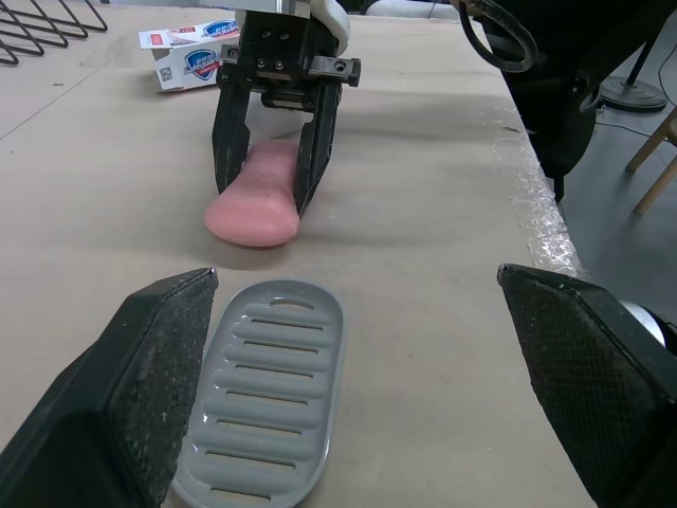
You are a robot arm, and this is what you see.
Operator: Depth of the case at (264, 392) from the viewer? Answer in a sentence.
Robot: Looking through the camera, the case at (264, 392) is about 159 mm away.
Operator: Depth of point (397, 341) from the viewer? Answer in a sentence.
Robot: Looking through the camera, point (397, 341) is about 178 mm away.
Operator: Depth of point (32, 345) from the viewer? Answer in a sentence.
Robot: Looking through the camera, point (32, 345) is about 172 mm away.
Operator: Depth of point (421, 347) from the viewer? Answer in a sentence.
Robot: Looking through the camera, point (421, 347) is about 175 mm away.
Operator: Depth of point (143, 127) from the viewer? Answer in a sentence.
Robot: Looking through the camera, point (143, 127) is about 310 mm away.
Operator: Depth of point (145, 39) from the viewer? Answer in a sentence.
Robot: Looking through the camera, point (145, 39) is about 340 mm away.
